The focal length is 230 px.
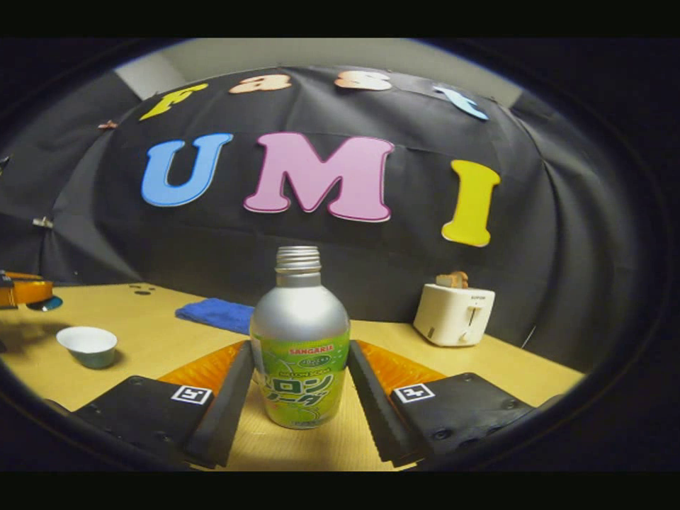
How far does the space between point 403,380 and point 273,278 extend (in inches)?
20.73

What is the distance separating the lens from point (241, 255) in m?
0.56

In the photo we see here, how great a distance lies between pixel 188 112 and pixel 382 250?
2.565ft

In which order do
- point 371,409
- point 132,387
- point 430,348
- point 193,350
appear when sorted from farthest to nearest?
point 430,348 → point 193,350 → point 371,409 → point 132,387

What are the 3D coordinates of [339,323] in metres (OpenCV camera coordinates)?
(0.001, 0.044, 0.125)

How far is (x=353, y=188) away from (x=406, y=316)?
0.42m

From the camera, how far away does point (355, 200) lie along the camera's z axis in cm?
55.0

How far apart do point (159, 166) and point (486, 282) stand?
1075 mm

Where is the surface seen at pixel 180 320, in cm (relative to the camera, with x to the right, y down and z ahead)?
(-34.3, 16.5, 38.5)

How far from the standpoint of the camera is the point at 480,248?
0.58m

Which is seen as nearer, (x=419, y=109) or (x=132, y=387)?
(x=132, y=387)

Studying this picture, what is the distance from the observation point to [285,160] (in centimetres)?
52.9

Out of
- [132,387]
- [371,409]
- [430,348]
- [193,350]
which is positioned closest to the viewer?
[132,387]

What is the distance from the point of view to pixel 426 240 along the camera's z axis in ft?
1.88

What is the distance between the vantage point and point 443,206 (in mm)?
561

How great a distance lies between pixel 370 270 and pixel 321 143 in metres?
0.40

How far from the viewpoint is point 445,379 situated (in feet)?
0.27

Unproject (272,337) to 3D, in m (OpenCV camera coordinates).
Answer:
(-0.036, 0.052, 0.112)

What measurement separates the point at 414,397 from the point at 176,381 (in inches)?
4.20

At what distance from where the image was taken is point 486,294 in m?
0.44

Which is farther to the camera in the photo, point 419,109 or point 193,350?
point 419,109

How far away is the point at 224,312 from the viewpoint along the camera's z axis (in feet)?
1.48

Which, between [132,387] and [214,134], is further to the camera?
[214,134]
